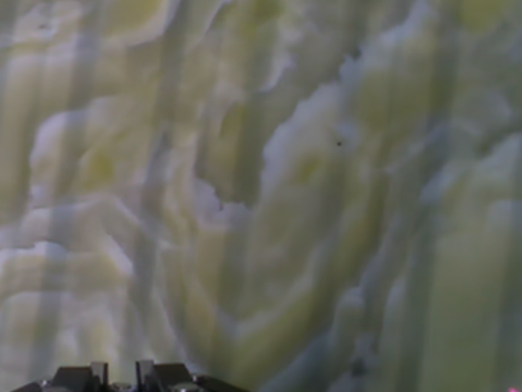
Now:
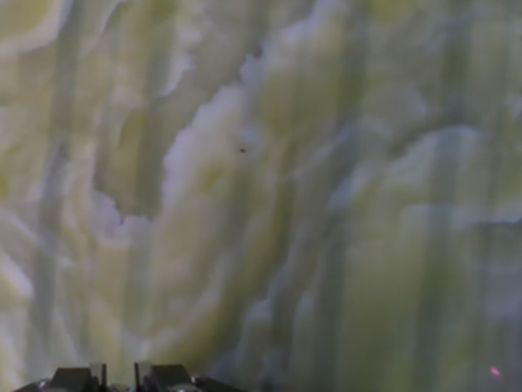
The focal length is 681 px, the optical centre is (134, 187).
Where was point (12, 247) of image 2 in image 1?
[115, 228]
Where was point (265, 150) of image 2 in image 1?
[360, 145]
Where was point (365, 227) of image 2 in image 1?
[453, 220]
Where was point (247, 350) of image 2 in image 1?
[338, 333]
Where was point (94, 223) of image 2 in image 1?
[194, 208]
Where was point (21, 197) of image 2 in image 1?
[126, 181]
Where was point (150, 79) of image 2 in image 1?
[252, 75]
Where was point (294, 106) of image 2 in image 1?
[388, 105]
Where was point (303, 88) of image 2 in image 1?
[396, 88]
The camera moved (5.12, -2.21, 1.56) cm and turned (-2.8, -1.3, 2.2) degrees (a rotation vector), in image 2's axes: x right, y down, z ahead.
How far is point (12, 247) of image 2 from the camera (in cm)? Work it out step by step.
Match in image 1: (115, 228)
Lens distortion: small
With the camera's turn undone = (115, 228) rotated by (2.8, 1.3, -2.2) degrees = (131, 195)
Disparity in x = 131 − 12 = 119 px
Pixels from centre = 131 − 134 = -3 px
Depth = (focal length × move right − pixels from centre × move ahead) / disparity = (681 × 5.12 − (-3) × 1.56) / 119 = (3486.72 − (-4.68)) / 119 = 3491.4 / 119 = 29.3 cm
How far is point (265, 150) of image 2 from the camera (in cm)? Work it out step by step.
Match in image 1: (360, 145)
Lens distortion: small
With the camera's turn undone = (360, 145) rotated by (2.8, 1.3, -2.2) degrees = (376, 102)
Disparity in x = 376 − 265 = 111 px
Pixels from centre = 376 − 134 = 242 px
Depth = (focal length × move right − pixels from centre × move ahead) / disparity = (681 × 5.12 − 242 × 1.56) / 111 = (3486.72 − 377.52) / 111 = 3109.2 / 111 = 28.0 cm
